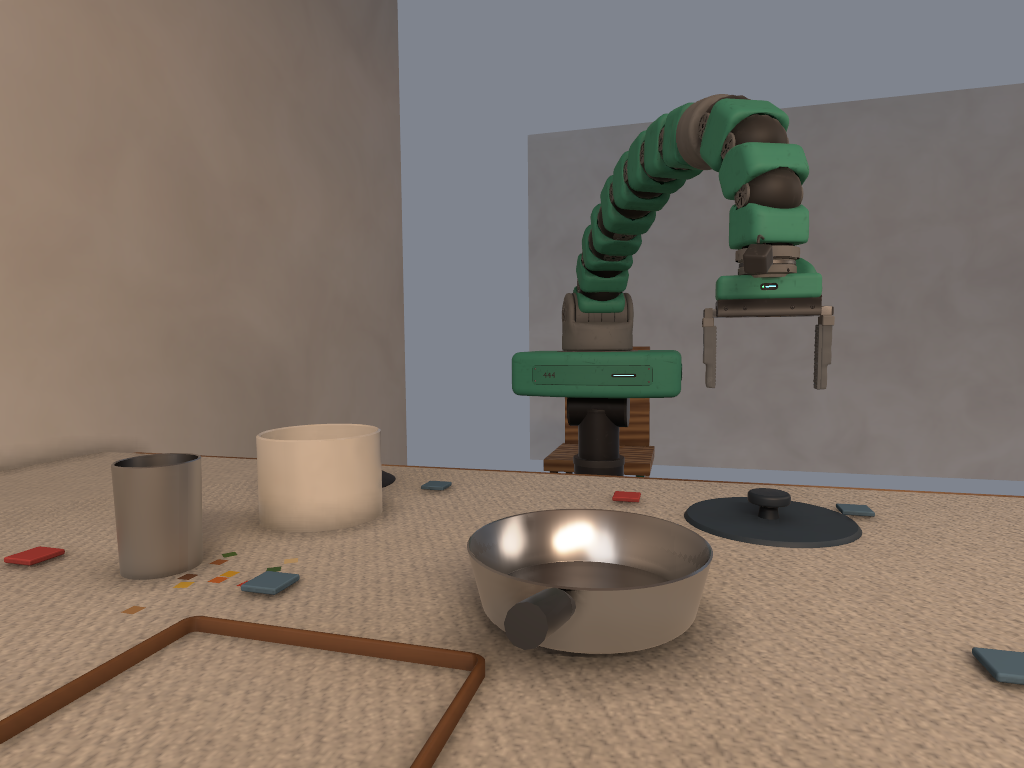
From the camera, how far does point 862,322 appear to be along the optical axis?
442.5cm

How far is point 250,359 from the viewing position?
1.681 m

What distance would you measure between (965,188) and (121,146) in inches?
196.53

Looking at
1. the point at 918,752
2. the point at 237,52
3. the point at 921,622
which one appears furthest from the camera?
the point at 237,52

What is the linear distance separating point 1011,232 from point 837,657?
5.057m

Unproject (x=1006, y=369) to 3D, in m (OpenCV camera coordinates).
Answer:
(3.426, -0.100, 4.205)

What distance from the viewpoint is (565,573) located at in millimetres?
535

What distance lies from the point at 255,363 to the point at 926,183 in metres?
4.639

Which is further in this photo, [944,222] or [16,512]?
[944,222]

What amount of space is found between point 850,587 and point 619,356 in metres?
0.802

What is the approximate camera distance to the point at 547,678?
15.41 inches

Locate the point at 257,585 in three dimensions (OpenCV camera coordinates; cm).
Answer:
(-22.1, 17.5, 52.7)

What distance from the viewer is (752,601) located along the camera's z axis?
0.504 metres

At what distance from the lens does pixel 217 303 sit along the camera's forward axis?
5.119 feet

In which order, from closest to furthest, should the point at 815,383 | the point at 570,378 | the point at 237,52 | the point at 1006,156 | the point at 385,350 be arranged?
the point at 815,383 < the point at 570,378 < the point at 237,52 < the point at 385,350 < the point at 1006,156

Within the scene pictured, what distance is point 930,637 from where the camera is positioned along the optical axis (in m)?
0.440

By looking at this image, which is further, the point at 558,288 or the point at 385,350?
the point at 558,288

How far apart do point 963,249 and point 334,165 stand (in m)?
4.327

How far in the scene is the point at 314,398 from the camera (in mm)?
1976

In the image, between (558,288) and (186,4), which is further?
(558,288)

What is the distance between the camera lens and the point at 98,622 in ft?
1.565

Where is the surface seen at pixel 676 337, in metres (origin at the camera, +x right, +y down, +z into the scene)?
(1.297, -0.367, 4.784)

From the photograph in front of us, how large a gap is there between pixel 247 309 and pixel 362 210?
0.758 metres
